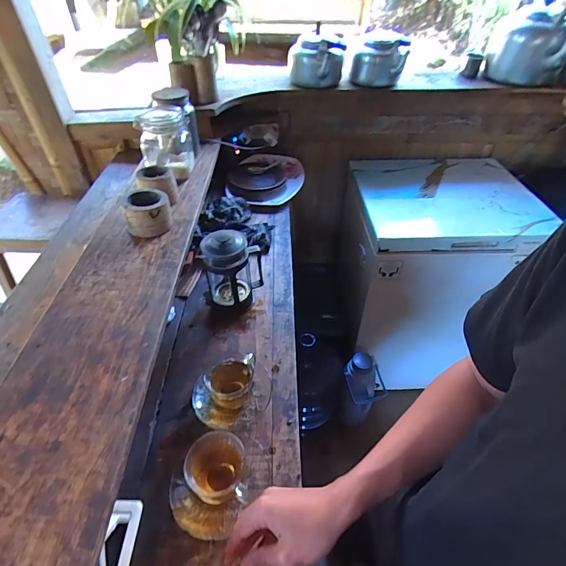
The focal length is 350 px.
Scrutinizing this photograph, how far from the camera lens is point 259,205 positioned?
41.98 inches

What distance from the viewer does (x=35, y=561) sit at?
340 mm

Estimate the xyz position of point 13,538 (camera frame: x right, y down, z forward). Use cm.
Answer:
(-26.8, 25.5, 35.2)

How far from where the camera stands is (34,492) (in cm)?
38.5

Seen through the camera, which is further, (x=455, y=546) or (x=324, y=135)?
(x=324, y=135)

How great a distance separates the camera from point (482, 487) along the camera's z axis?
25.5 cm

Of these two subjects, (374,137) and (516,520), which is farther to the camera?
(374,137)

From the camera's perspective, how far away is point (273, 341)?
0.710m

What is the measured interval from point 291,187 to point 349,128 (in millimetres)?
348

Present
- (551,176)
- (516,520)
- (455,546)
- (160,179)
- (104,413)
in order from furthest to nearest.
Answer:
(551,176) → (160,179) → (104,413) → (455,546) → (516,520)

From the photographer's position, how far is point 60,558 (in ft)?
1.125

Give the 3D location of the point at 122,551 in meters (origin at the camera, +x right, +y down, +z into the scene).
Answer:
(-0.208, 0.348, 0.457)

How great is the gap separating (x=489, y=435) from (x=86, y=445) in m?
0.428

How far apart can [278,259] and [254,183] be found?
347 mm

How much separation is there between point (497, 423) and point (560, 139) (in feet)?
5.103

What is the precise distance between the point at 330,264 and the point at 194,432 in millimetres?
1258

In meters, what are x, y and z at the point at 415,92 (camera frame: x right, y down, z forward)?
(0.450, -0.645, 1.200)

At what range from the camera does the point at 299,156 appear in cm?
135.7

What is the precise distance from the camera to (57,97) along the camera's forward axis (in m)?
1.280

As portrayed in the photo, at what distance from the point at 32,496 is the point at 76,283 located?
343 mm

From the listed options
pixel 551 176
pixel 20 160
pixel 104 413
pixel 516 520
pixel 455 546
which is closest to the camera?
pixel 516 520

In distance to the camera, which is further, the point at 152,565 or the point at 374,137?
the point at 374,137

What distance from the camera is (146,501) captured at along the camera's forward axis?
50.6 cm
